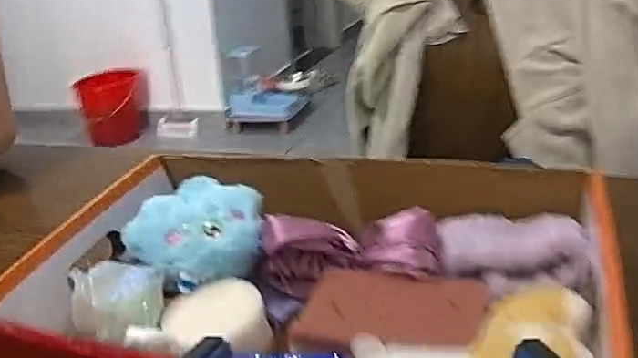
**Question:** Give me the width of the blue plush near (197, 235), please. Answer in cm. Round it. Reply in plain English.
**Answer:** The blue plush near (197, 235) is approximately 9 cm in width.

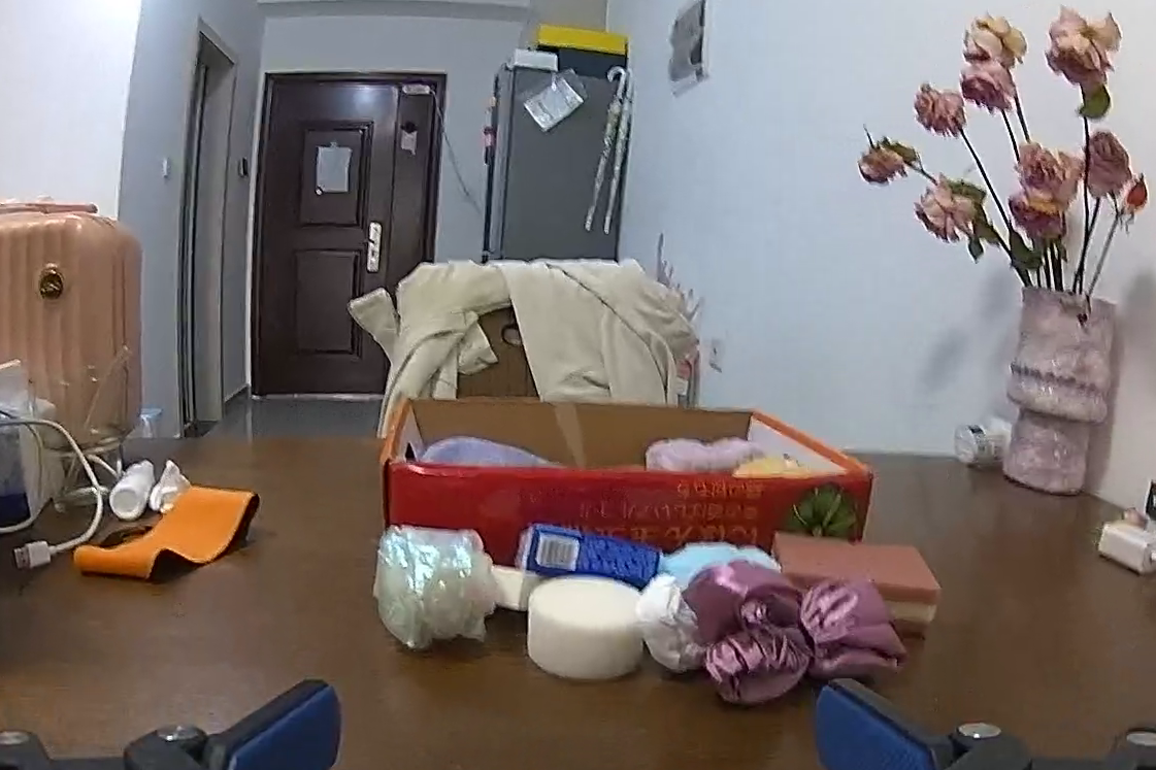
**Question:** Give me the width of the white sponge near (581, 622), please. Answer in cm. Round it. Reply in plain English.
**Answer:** The white sponge near (581, 622) is approximately 5 cm in width.

